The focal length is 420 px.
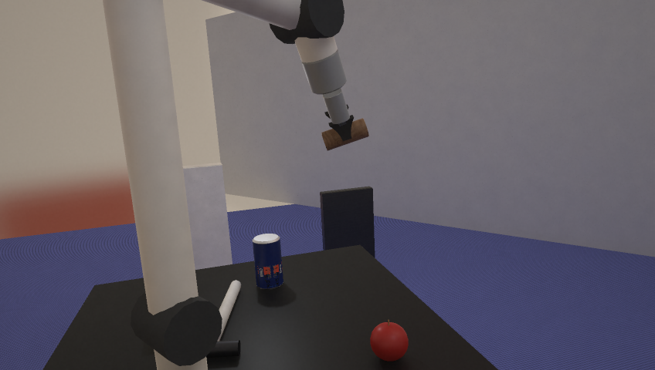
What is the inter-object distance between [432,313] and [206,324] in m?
0.48

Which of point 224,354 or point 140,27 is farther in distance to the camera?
point 224,354

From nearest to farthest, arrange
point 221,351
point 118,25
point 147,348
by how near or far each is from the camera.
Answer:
point 118,25
point 221,351
point 147,348

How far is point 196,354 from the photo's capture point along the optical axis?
1.805ft

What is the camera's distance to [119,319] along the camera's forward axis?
895 mm

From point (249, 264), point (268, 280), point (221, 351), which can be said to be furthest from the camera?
point (249, 264)

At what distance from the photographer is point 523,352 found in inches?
84.34

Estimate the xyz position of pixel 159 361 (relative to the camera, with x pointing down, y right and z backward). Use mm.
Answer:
(237, -225, -558)

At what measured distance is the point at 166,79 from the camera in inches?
19.68

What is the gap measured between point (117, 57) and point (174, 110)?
0.279ft

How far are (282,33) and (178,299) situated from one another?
439 mm

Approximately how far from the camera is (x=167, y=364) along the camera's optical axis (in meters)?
0.55

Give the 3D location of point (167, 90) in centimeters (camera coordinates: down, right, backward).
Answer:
(-11.4, -19.3, -50.2)

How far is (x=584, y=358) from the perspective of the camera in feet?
6.79

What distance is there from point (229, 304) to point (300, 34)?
56.8 cm

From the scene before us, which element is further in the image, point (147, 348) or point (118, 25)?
point (147, 348)

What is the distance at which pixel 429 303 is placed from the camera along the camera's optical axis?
8.846 feet

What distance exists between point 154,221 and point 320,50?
375 mm

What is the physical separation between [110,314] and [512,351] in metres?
1.98

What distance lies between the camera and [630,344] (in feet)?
7.08

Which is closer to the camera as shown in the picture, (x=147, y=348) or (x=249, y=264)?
(x=147, y=348)

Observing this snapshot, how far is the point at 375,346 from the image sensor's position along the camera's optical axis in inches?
27.23

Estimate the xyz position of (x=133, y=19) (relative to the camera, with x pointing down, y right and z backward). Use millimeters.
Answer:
(-185, -217, -467)
